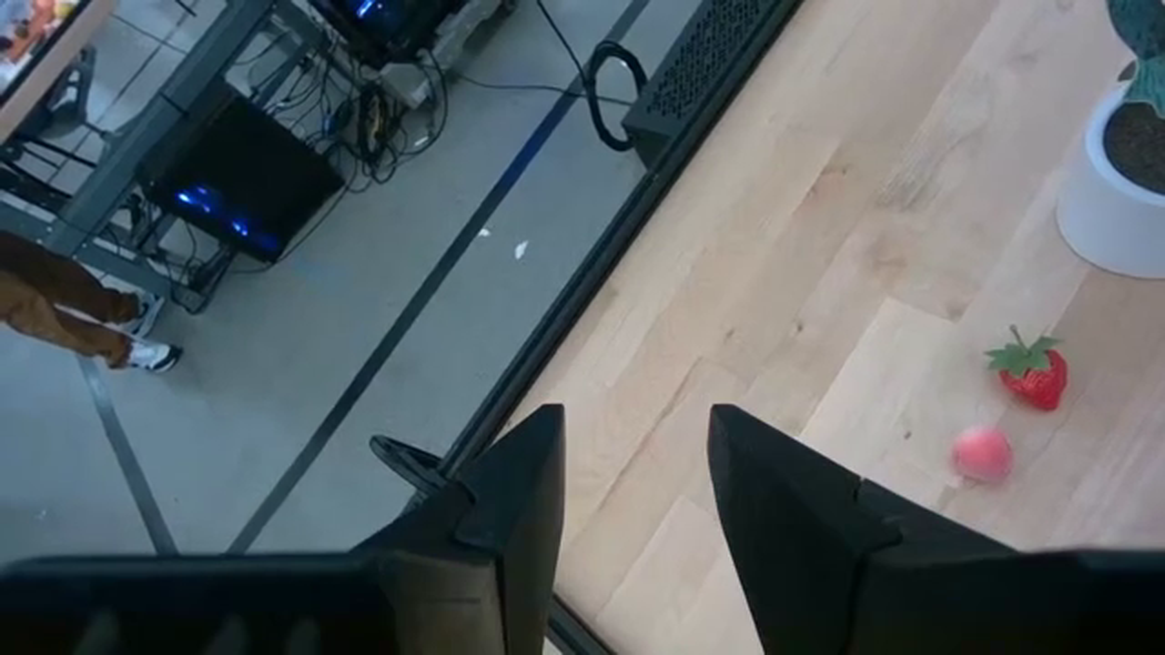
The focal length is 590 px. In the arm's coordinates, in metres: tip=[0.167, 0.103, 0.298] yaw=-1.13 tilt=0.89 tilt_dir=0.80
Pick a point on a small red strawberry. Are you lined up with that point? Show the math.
Small red strawberry: at (1029, 364)
Going straight down, the gripper lands at: (802, 570)
Gap right in the image ≈ 0.144 m
Gap up in the image ≈ 0.102 m
Image right, in the arm's axes = (cos(yaw), sin(yaw)) = (cos(-1.13), sin(-1.13)) = (0.427, -0.904)
Image up, in the arm's axes = (-sin(yaw), cos(yaw)) = (0.904, 0.427)
Move = gap right × image right + gap up × image up = 0.144 × (0.427, -0.904) + 0.102 × (0.904, 0.427) = (0.154, -0.087) m
Goal = tip + move = (0.167, 0.103) + (0.154, -0.087) = (0.321, 0.016) m
Length of the move = √(0.154² + (-0.087)²) = 0.177 m
Lined up (within 0.02 m)? 0.177 ≥ 0.02, so no
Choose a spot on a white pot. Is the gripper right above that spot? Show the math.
White pot: at (1111, 215)
Going straight down, the gripper lands at: (802, 570)
Gap right in the image ≈ 0.200 m
Gap up in the image ≈ 0.175 m
Image right, in the arm's axes = (cos(yaw), sin(yaw)) = (cos(-1.13), sin(-1.13)) = (0.427, -0.904)
Image up, in the arm's axes = (-sin(yaw), cos(yaw)) = (0.904, 0.427)
Move = gap right × image right + gap up × image up = 0.200 × (0.427, -0.904) + 0.175 × (0.904, 0.427) = (0.244, -0.106) m
Goal = tip + move = (0.167, 0.103) + (0.244, -0.106) = (0.411, -0.003) m
Length of the move = √(0.244² + (-0.106)²) = 0.266 m
Lined up (within 0.02 m)? 0.266 ≥ 0.02, so no
